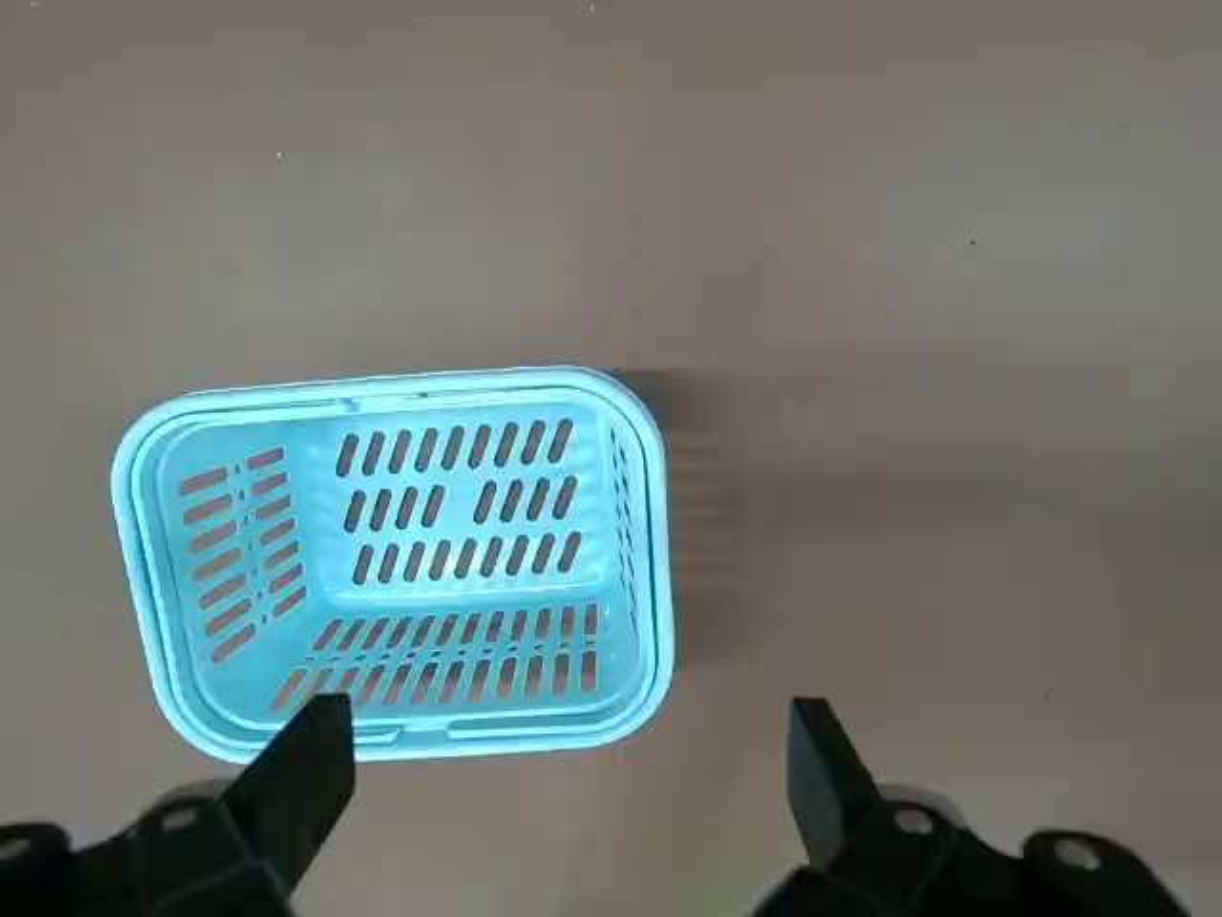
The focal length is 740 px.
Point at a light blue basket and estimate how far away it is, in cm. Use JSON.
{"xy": [434, 549], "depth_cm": 62.2}
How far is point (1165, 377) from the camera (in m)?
0.59
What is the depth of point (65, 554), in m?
0.63
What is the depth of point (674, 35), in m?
0.54
